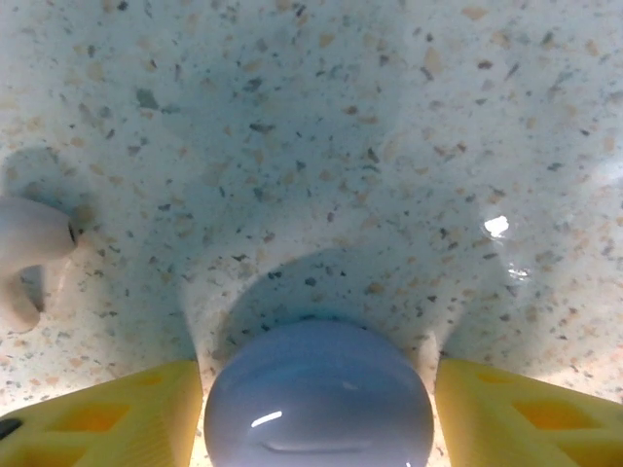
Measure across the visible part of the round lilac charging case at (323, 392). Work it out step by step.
Physical size ≈ 4.4 cm
Endpoints: (210, 392), (426, 392)
Size in the image = 426 - 210 = 216 px
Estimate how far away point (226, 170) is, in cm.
7.3
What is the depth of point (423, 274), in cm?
8.1
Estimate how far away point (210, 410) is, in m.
0.077
